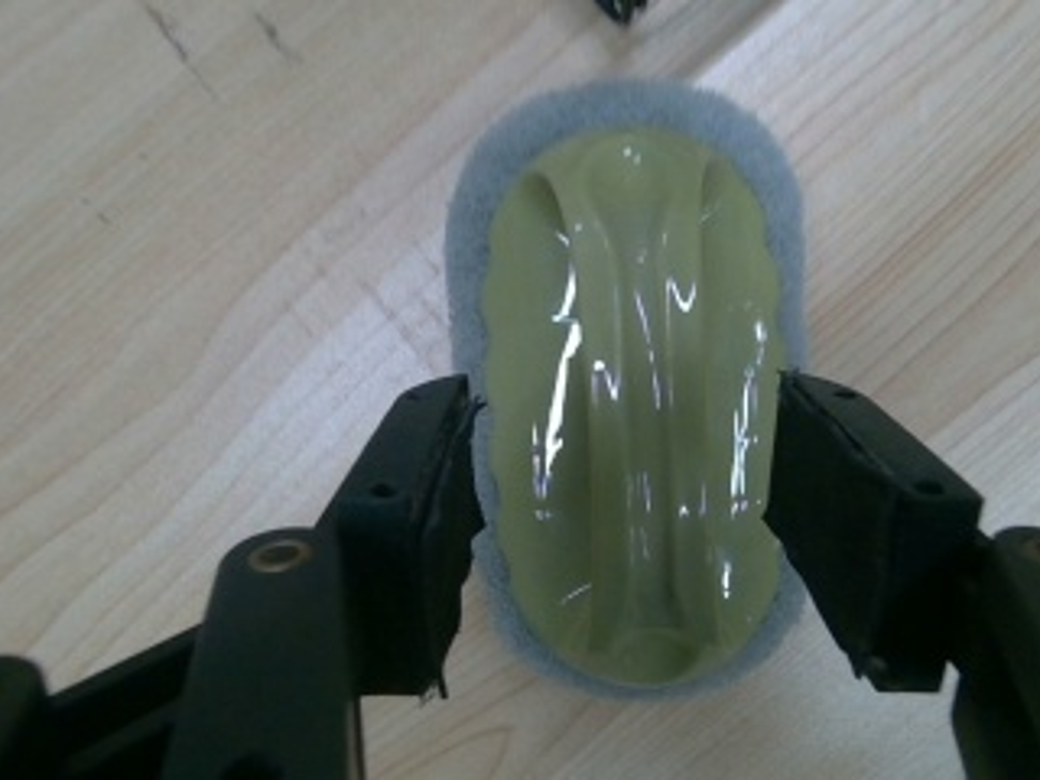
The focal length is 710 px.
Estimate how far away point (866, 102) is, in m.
0.17
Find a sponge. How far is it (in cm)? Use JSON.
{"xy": [625, 209], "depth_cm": 13.1}
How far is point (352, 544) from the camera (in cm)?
7.3
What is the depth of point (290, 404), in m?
0.18
